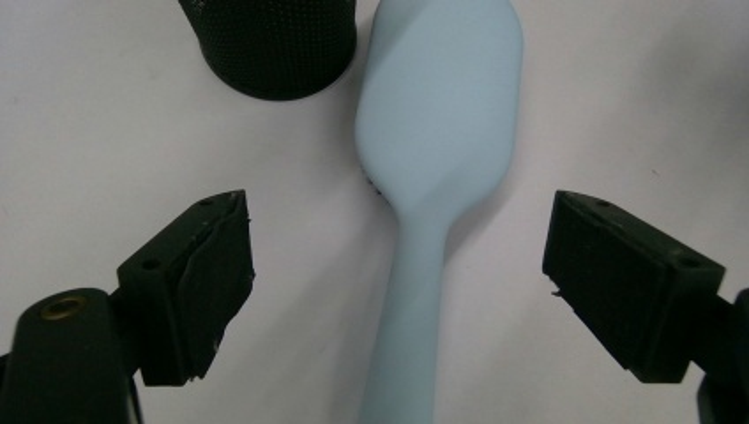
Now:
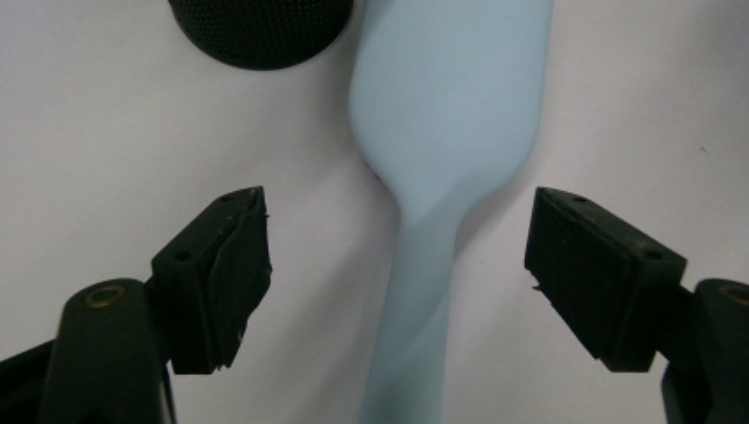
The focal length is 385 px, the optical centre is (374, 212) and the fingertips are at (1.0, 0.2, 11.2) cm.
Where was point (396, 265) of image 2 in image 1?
[393, 264]
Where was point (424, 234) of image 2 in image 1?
[416, 236]
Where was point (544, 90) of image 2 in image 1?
[519, 120]
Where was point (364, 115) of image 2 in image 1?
[366, 131]
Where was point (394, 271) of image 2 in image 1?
[392, 269]
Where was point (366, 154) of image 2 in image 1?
[369, 171]
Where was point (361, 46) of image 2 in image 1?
[368, 74]
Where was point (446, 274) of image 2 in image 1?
[437, 275]
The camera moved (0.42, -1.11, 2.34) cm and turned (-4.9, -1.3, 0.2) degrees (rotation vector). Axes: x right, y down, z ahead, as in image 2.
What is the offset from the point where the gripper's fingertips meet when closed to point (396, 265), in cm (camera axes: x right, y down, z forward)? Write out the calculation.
In image 1: (393, 264)
Lens distortion: small
Corrected for the turn = (393, 264) rotated by (4.9, 1.3, -0.2) degrees = (402, 231)
Shift in y = 231 - 265 = -34 px
Pixels from centre = 231 - 212 = 19 px
Depth = (focal length × move down - pixels from centre × move ahead) / shift = (385 × (-1.11) - 19 × 2.34) / (-34) = (-427.35 - 44.46) / (-34) = -471.81 / (-34) = 13.9 cm
Right of the camera = (x - centre x) × depth / focal length = (396 - 374) × 13.9 / 385 = 0.8 cm
Down from the camera = (y - centre y) × depth / focal length = (265 - 212) × 13.9 / 385 = 1.9 cm
Offset = (right, down, depth) - fingertips = (0.8, 1.9, 13.9) - (1.0, 0.2, 11.2) = (-0.2, 1.7, 2.7) cm
Is that point where the fingertips would close? no
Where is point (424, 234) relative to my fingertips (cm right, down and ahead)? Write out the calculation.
In image 1: (416, 236)
Lens distortion: small
Corrected for the turn = (416, 236) rotated by (4.9, 1.3, -0.2) degrees = (425, 203)
Shift in y = 203 - 234 = -31 px
Pixels from centre = 203 - 212 = -9 px
Depth = (focal length × move down - pixels from centre × move ahead) / shift = (385 × (-1.11) - (-9) × 2.34) / (-31) = (-427.35 - (-21.06)) / (-31) = -406.29 / (-31) = 13.1 cm
Right of the camera = (x - centre x) × depth / focal length = (424 - 374) × 13.1 / 385 = 1.7 cm
Down from the camera = (y - centre y) × depth / focal length = (234 - 212) × 13.1 / 385 = 0.7 cm
Offset = (right, down, depth) - fingertips = (1.7, 0.7, 13.1) - (1.0, 0.2, 11.2) = (0.7, 0.5, 1.9) cm
Is that point where the fingertips would close? no
